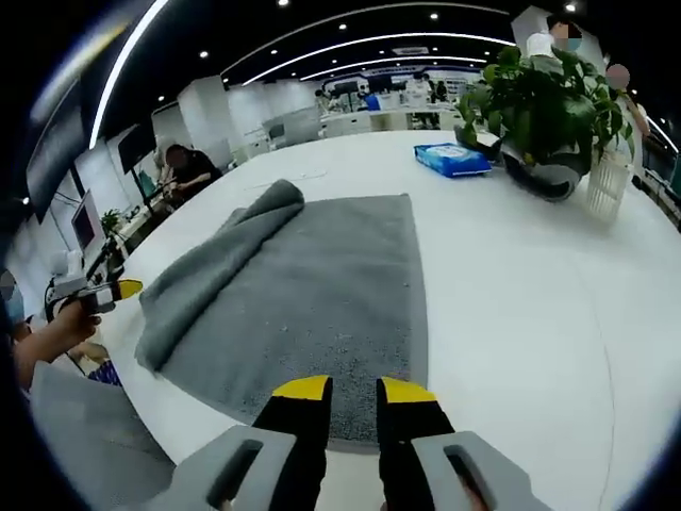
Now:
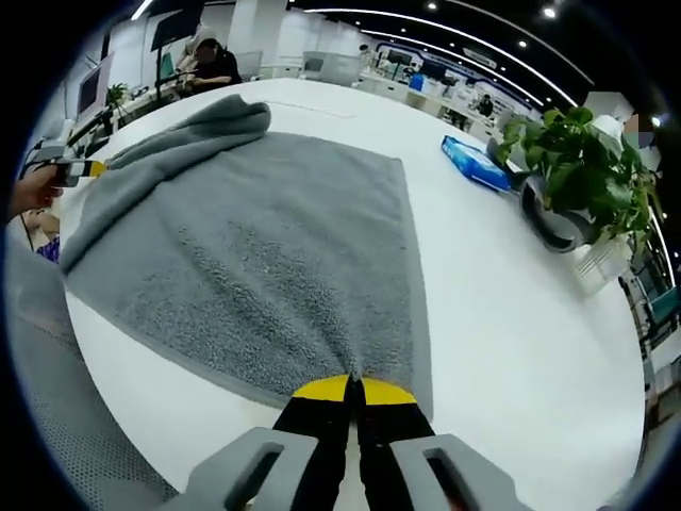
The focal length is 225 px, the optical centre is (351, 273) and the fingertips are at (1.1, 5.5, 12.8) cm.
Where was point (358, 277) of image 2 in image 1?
[373, 327]
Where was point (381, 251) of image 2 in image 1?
[392, 295]
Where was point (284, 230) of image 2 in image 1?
[317, 299]
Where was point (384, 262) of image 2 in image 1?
[394, 303]
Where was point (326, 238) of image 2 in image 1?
[349, 297]
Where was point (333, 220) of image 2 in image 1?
[349, 278]
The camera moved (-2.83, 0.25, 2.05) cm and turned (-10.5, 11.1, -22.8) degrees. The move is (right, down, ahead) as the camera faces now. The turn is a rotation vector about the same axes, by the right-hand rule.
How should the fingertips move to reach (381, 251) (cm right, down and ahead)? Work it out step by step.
Match in image 1: (392, 295)
Lens distortion: small
Corrected for the turn = (392, 295) rotated by (10.5, -11.1, 22.8) degrees = (345, 260)
Disparity in x = 345 - 381 = -36 px
Pixels from centre = 345 - 351 = -6 px
Depth = (focal length × move right - pixels from centre × move ahead) / disparity = (225 × (-2.83) - (-6) × 2.05) / (-36) = (-636.75 - (-12.3)) / (-36) = -624.45 / (-36) = 17.3 cm
Right of the camera = (x - centre x) × depth / focal length = (381 - 351) × 17.3 / 225 = 2.3 cm
Down from the camera = (y - centre y) × depth / focal length = (251 - 273) × 17.3 / 225 = -1.7 cm
Offset = (right, down, depth) - fingertips = (2.3, -1.7, 17.3) - (1.1, 5.5, 12.8) = (1.2, -7.2, 4.5) cm
Would closing now pinch that exact spot? no
